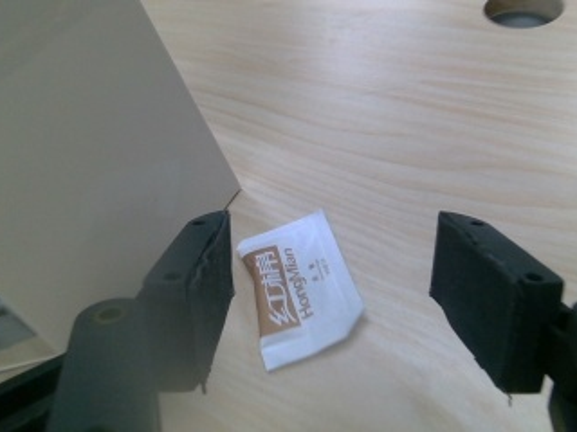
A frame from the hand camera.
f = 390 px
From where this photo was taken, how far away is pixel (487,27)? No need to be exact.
Approximately 26 centimetres

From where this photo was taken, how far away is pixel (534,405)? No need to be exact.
Approximately 14 centimetres

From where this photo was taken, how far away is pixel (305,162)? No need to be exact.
Approximately 23 centimetres

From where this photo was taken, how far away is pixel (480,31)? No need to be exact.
Approximately 26 centimetres

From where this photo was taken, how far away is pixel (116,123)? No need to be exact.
Approximately 15 centimetres

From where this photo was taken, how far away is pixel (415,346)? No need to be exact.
Approximately 16 centimetres

